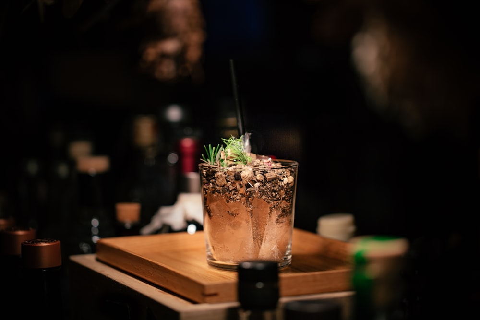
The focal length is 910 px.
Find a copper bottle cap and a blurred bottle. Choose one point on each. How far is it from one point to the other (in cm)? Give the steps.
Copper bottle cap: at (41, 253), depth ≈ 75.5 cm
Blurred bottle: at (147, 169), depth ≈ 146.9 cm
Offset across the image ≈ 6.4 cm
Depth offset = 146.9 − 75.5 = 71.4 cm
Total distance = √(offset across the image² + depth offset²) = √(6.4² + 71.4²) = 71.7 cm
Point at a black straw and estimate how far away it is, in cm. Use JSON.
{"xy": [236, 100], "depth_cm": 82.8}
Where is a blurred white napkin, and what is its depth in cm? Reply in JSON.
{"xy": [176, 214], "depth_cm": 99.1}
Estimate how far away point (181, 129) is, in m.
1.542
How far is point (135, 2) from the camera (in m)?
1.155
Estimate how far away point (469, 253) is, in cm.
70.8
